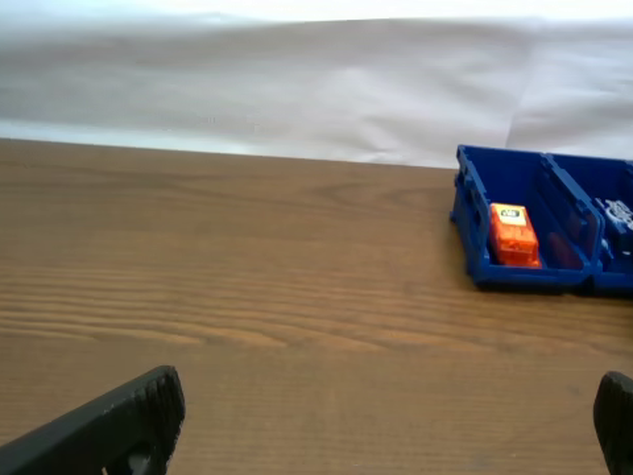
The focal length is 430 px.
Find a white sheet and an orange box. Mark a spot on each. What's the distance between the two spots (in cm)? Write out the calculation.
White sheet: pixel (340, 79), depth ≈ 56.2 cm
Orange box: pixel (513, 238), depth ≈ 39.3 cm
Offset across the image ≈ 27.2 cm
Depth offset = 56.2 - 39.3 = 16.9 cm
Distance = √(offset across the image² + depth offset²) = √(27.2² + 16.9²) = 32.0 cm
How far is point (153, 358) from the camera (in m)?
0.300
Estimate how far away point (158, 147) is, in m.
0.612
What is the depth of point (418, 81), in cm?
56.0
